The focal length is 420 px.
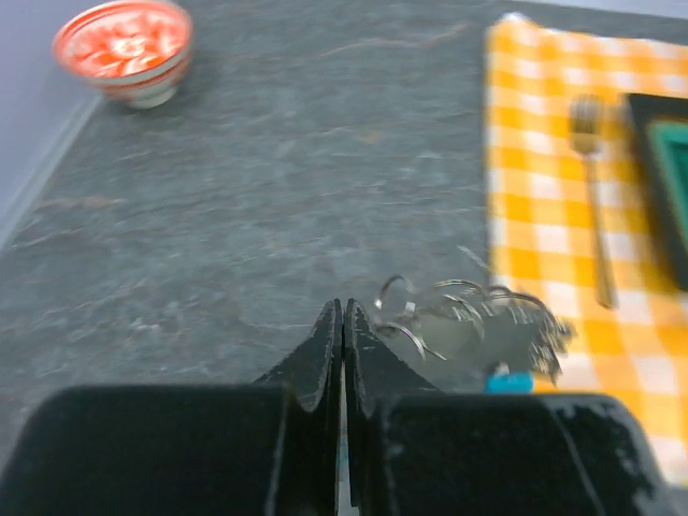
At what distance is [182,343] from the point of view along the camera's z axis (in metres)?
0.29

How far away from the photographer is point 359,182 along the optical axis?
359 mm

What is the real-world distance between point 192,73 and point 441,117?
255mm

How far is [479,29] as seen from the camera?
47.3cm

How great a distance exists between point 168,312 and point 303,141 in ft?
0.62

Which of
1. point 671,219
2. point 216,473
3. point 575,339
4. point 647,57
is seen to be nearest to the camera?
point 216,473

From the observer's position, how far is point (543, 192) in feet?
1.14

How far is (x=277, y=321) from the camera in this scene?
29.5 centimetres

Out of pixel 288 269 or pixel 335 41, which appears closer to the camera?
pixel 288 269

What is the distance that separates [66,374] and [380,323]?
212mm

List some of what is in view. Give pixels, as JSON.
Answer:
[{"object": "keyring", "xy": [462, 312]}]

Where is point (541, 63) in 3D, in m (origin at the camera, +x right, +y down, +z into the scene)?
(0.197, -0.201, 0.431)

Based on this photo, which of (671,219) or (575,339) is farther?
(671,219)

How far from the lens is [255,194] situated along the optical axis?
35.2cm

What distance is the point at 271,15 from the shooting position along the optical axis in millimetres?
482

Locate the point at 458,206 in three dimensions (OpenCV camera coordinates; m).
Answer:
(0.089, -0.043, 0.347)

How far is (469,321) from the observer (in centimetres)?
29.6
